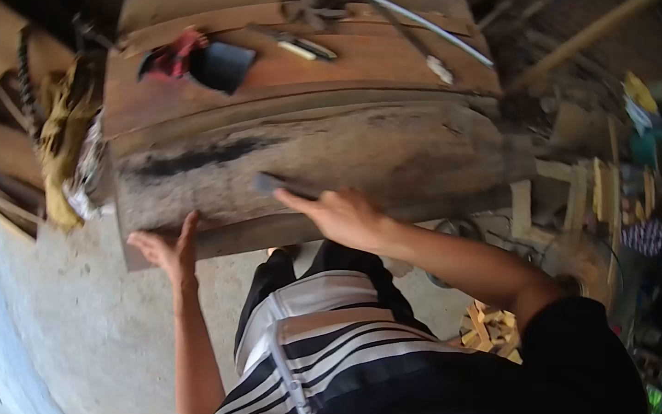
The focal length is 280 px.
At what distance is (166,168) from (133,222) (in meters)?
0.115

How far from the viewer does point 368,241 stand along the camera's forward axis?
0.346 m

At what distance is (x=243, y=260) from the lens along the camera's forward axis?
119.5cm

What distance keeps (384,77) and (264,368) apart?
51.9 centimetres

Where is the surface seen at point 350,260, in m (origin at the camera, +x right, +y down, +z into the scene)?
(0.034, 0.094, 0.494)

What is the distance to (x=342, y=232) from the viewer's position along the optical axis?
363 millimetres

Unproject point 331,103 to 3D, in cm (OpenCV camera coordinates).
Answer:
(0.1, -18.7, 48.9)

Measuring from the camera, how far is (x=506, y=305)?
0.893 ft

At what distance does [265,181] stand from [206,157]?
11.1 centimetres

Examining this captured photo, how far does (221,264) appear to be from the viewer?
1174 mm

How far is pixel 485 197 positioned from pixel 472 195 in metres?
0.044

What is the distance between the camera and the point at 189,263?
0.384m

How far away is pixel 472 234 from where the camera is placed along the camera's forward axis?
139.1 centimetres

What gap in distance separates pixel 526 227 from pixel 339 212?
4.816 ft

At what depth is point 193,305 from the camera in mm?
362

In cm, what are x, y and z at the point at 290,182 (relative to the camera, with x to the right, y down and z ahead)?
(-6.5, -4.0, 46.1)

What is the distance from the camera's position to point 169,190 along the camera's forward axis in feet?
1.398
